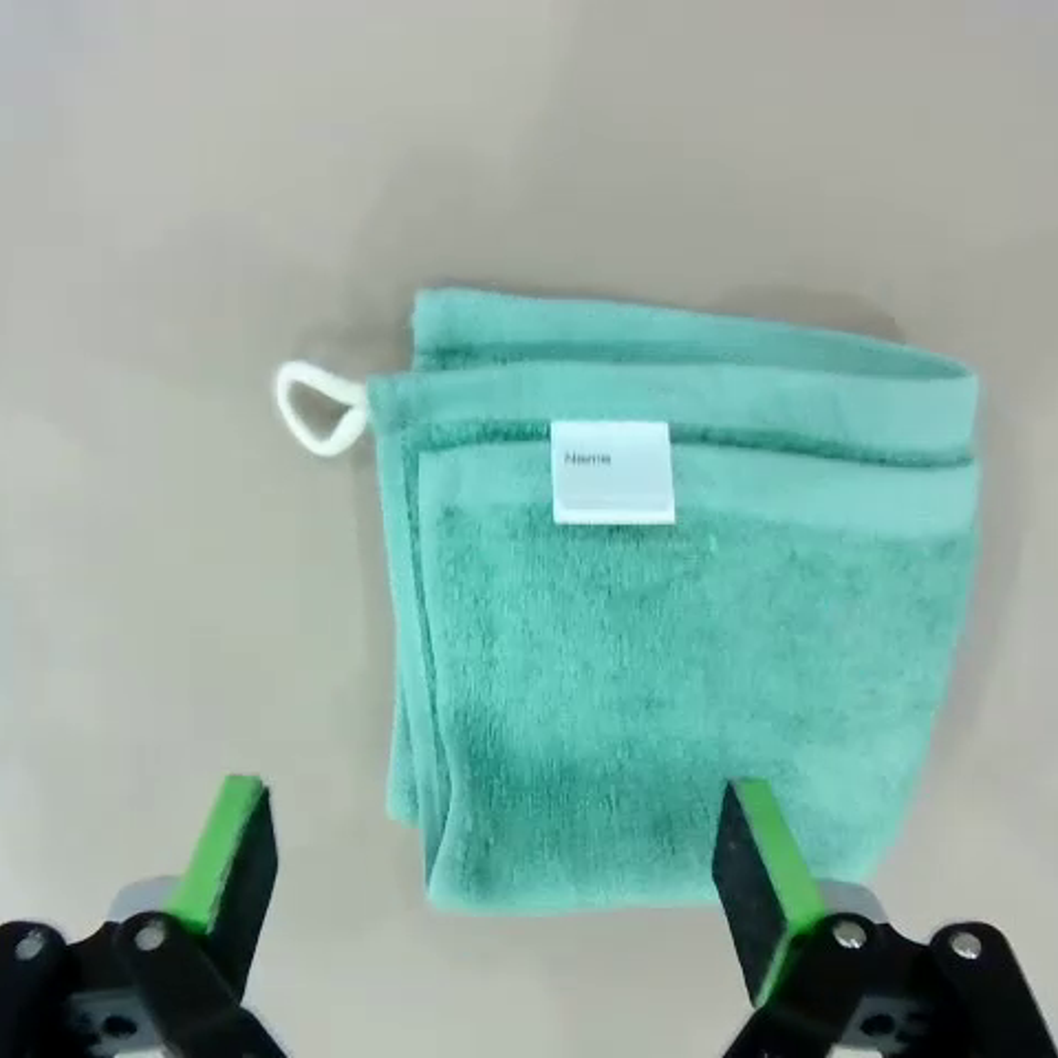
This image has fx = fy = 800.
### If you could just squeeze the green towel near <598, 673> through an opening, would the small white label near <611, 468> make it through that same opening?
yes

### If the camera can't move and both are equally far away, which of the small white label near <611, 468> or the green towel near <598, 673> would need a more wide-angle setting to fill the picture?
the green towel

